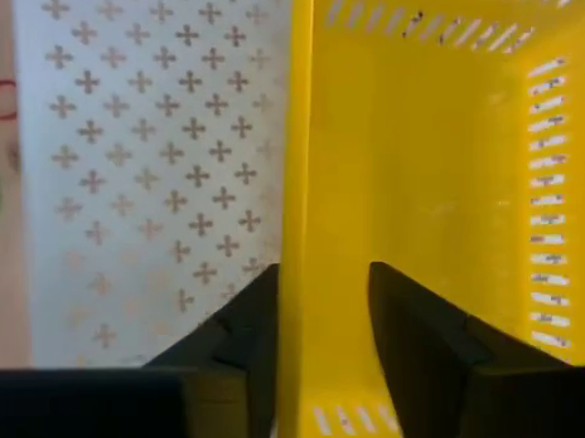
If I'm looking through this camera, how far away is the white perforated metal rack at pixel (148,169)? Give it in mm. Number only.
=> 133
How far does the small yellow basket at pixel (449,181) lie from the point of view of this shot? Give it in mm. Number only.
=> 185
Please determine how far apart the white perforated metal rack at pixel (148,169) and the small yellow basket at pixel (449,181) are. Give it in mm. Number only.
=> 129
Let me know the depth of the spot at (141,173). Give it in mm. Number only.
=> 132
Could you check which is nearer to the camera, the spot at (4,136) or the spot at (265,354)?
=> spot at (265,354)
Determine whether the spot at (417,383) or the spot at (393,84) is closer to the camera.
=> spot at (417,383)
Find which of the spot at (8,57) and the spot at (399,122) lies farther from the camera.
=> spot at (8,57)
